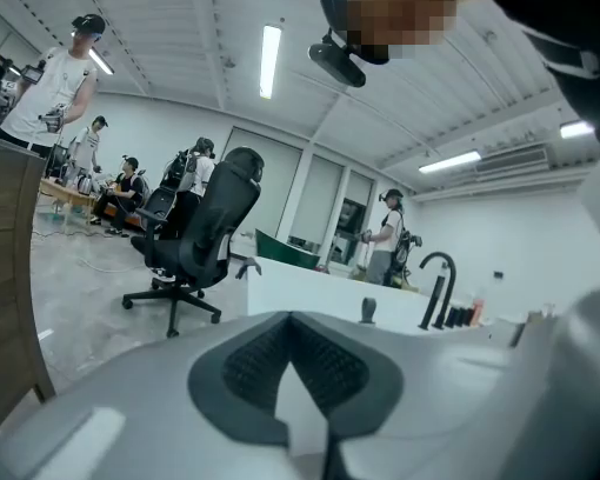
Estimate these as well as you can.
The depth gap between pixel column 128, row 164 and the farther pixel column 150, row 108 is 0.60m.
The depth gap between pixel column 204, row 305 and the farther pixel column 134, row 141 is 1.28m.
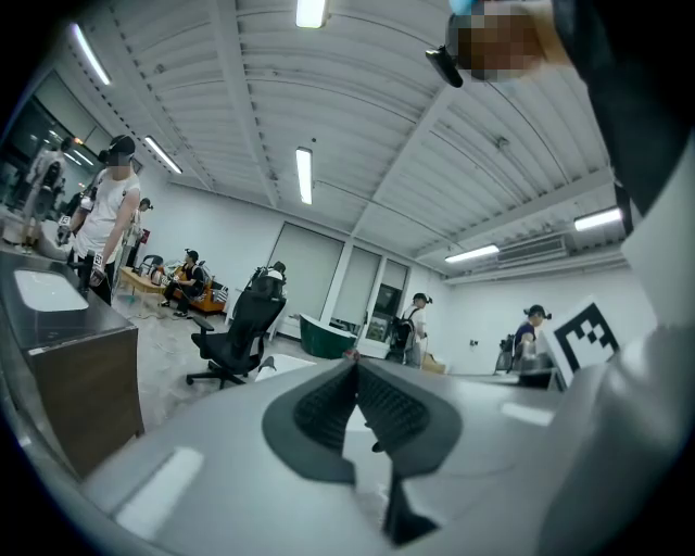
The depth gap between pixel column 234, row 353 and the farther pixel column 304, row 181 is 1.00m.
